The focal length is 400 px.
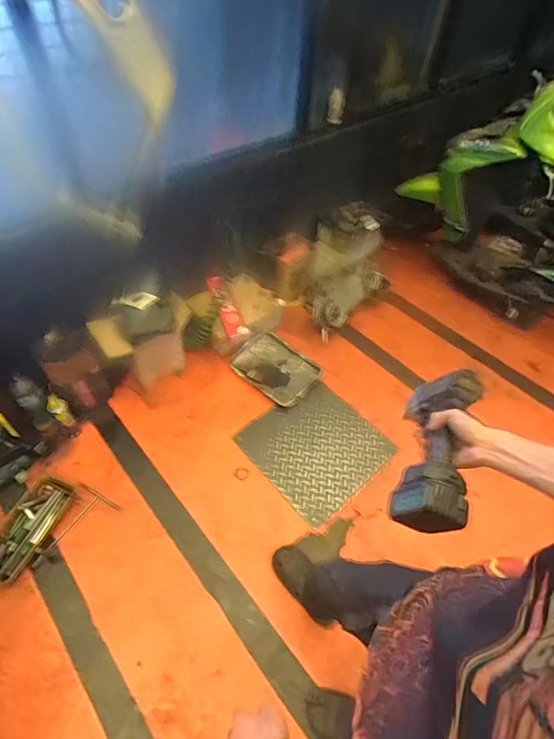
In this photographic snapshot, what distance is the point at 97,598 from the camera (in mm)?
1249

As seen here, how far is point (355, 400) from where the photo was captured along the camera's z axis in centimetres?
179.8

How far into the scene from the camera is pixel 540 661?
21.4cm

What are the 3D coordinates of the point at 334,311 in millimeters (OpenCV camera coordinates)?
(294, -294, 2032)

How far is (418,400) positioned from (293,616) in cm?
89.8

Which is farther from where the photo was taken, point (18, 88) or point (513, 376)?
point (513, 376)

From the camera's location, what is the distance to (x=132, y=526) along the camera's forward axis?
139.2cm

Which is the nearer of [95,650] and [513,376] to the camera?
[95,650]

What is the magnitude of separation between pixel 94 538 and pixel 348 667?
89.8cm

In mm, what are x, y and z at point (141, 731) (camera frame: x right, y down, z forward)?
(-364, 971, 1068)

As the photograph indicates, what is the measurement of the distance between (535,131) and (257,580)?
2125 millimetres

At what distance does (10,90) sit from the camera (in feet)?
3.603

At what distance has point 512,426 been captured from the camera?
1.805 meters

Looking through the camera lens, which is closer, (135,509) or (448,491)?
(448,491)

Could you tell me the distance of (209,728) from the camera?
3.506 ft

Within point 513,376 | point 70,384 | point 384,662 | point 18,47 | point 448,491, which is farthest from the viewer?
point 513,376

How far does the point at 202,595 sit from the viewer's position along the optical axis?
1281 millimetres

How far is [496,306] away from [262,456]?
1.416 meters

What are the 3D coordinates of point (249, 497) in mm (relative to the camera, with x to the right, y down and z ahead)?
(-105, 483, 1500)

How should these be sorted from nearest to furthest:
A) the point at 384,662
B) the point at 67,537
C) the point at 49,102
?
the point at 384,662 < the point at 49,102 < the point at 67,537

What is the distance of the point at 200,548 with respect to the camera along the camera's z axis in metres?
1.371

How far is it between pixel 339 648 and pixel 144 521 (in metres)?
0.746

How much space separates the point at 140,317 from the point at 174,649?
1.168 metres
